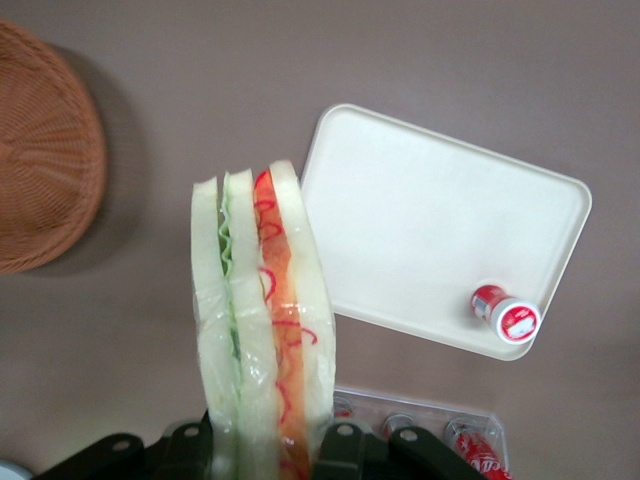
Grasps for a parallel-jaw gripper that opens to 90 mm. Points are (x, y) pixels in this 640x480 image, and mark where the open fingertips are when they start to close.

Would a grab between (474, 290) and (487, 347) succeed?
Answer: No

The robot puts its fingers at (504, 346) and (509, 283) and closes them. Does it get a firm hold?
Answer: Yes

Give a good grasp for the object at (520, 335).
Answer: [[487, 337], [527, 291]]

